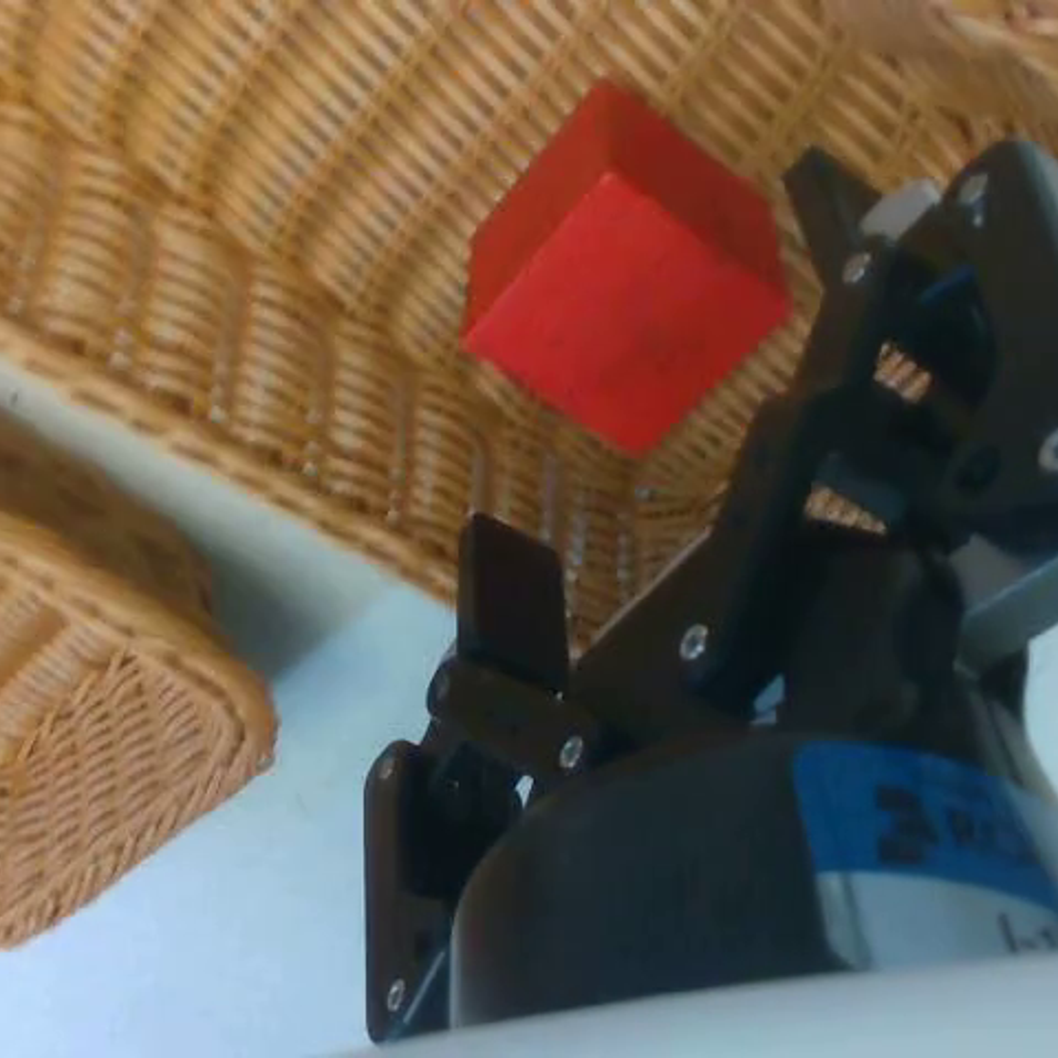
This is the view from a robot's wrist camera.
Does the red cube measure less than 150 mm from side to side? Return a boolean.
true
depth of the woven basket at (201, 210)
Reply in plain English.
The woven basket at (201, 210) lies at roughly 320 mm from the camera.
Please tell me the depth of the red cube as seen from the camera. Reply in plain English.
The distance from the camera to the red cube is 266 mm.
